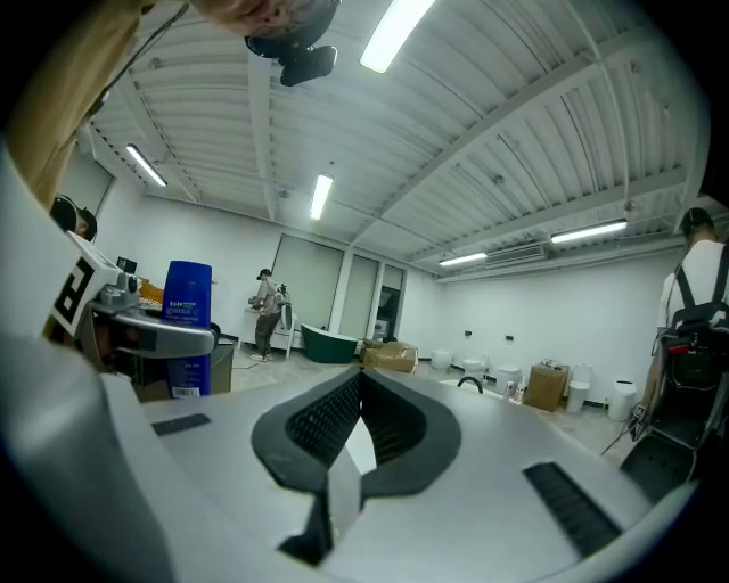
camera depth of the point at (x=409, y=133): 4.4 feet.
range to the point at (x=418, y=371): 11.7 feet.
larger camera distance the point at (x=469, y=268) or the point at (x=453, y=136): The point at (x=469, y=268).
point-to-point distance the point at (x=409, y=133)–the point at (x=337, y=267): 10.6 feet.
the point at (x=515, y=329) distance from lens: 9.7 feet.
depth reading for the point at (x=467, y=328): 13.4 feet.
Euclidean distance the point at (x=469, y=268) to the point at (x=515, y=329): 6.4 feet.
